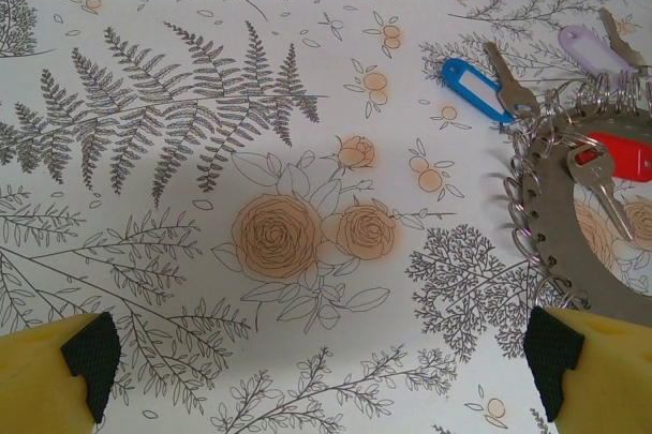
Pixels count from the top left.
Q: Which is it in the photo: is the red-tagged key located at (x=618, y=154) up or down from the lilac-tagged key located at (x=593, y=46)?
A: down
Q: Should the gripper move right or left so that it ends up closer to the red-tagged key located at (x=618, y=154)?
A: right
Q: Right or left? Which way must the blue-tagged key located at (x=472, y=88) be moved for it to appear horizontally centred in the photo?
A: left
Q: Is the gripper to the right or left of the lilac-tagged key located at (x=593, y=46) in the image?
A: left
Q: The red-tagged key located at (x=618, y=154) stays where it is. Does the blue-tagged key located at (x=472, y=88) need to move up or down in the image to get there?
A: down
